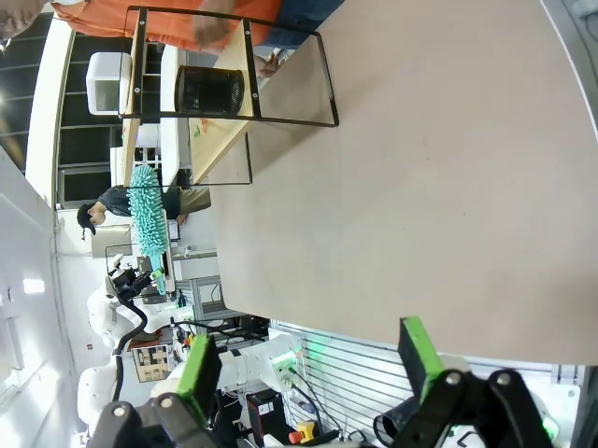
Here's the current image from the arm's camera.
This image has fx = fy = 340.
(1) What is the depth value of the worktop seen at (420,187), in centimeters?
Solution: roughly 43.5 cm
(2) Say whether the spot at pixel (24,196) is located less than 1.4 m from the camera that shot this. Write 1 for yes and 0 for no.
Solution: 0
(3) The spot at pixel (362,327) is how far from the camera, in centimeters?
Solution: roughly 56.5 cm
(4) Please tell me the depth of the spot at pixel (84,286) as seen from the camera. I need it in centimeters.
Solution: roughly 488.3 cm
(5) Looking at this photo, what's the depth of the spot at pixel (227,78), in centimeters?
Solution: roughly 54.0 cm
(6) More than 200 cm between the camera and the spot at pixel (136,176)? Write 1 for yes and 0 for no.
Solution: 0
